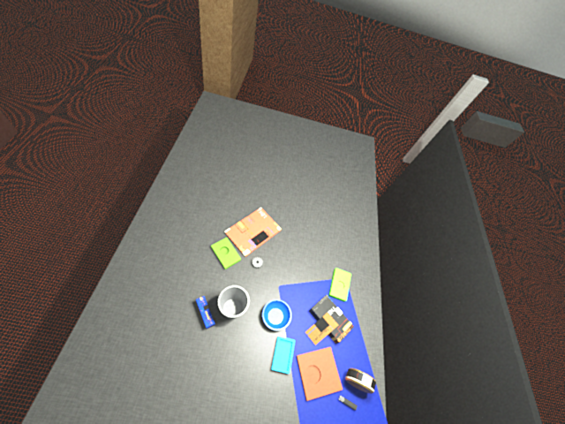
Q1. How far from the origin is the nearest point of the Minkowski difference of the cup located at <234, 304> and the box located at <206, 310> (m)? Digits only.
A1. 0.033

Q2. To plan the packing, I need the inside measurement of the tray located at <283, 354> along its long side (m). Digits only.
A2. 0.080

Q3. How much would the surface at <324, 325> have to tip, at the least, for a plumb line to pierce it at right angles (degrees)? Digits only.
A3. 35

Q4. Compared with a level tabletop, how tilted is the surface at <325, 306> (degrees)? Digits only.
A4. 0

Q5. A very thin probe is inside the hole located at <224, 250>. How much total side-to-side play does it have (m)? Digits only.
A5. 0.032

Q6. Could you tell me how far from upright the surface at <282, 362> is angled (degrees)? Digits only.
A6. 90

